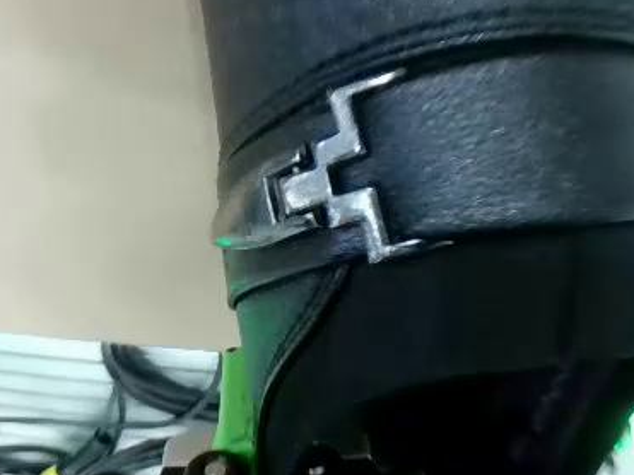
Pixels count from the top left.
What is the depth value of point [328, 229]? Use a full sentence. Along the camera's viewing axis, point [328, 229] is 3.2 inches out.
I want to know how far point [628, 23] is from the camera. Use a full sentence. The distance from the camera to point [628, 23] comes out to 2.8 inches.
dist point [629, 450] to point [23, 439]? Tell me briefly. Straight-line distance, point [629, 450] to point [23, 439]: 23.7 inches.
Give me the range from the camera to point [123, 224]. Use a full sentence. From the viewpoint of this photo, point [123, 224] is 8.5 inches away.
what depth is point [629, 450] at
Use a full sentence. The camera is separated from point [629, 450] by 20.2 inches.
how about point [318, 378], is it farther than 2 inches from the camera Yep.
Estimate depth: point [17, 188]. Use a full sentence. The estimated depth of point [17, 188] from the camera is 8.0 inches.
